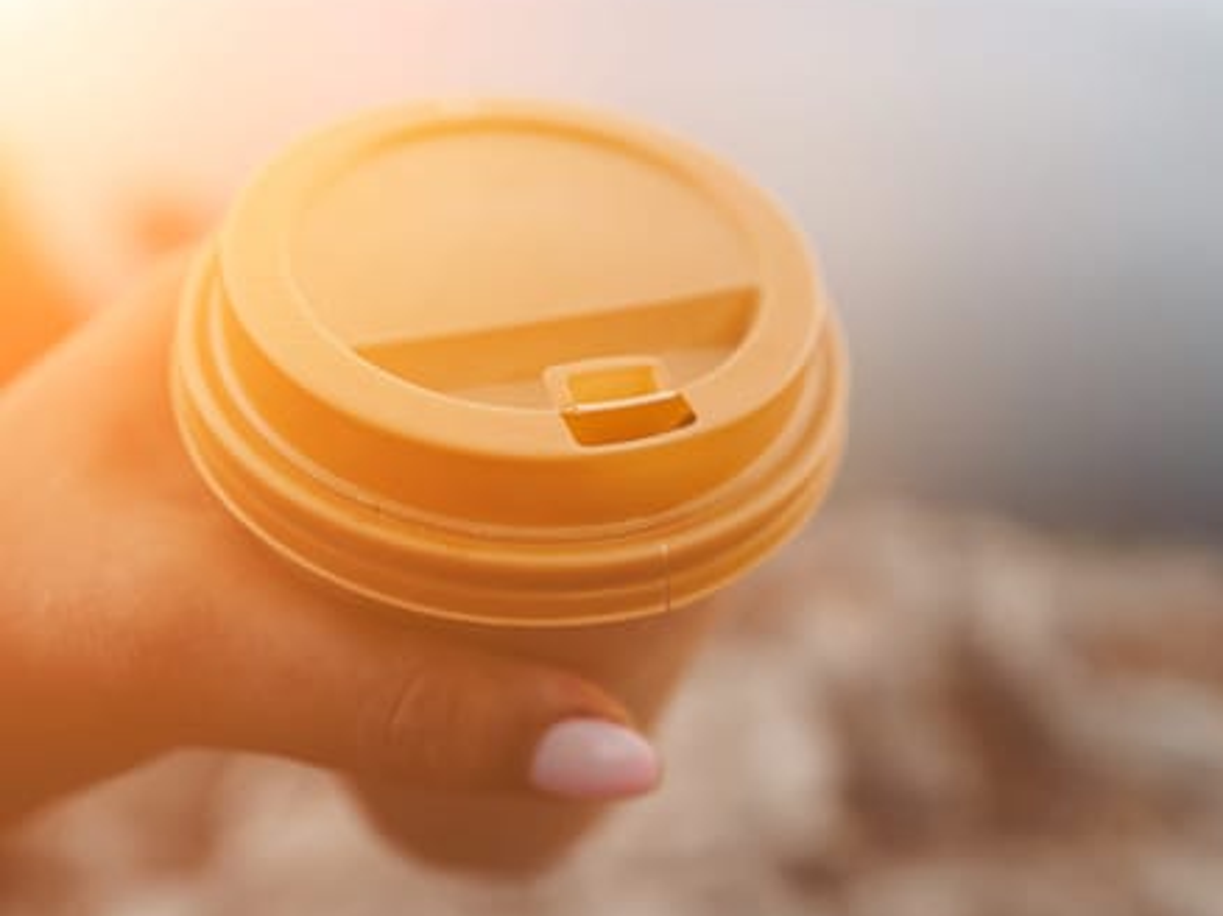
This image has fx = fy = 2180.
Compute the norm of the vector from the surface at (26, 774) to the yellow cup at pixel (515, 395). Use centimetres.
Approximately 9.9 centimetres.
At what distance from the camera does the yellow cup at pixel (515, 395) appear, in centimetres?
Around 29.1 centimetres.
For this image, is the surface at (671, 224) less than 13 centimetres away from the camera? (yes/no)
no
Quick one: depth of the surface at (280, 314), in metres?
About 0.284 metres.
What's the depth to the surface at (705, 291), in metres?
Roughly 0.306 metres.
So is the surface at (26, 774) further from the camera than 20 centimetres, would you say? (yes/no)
yes
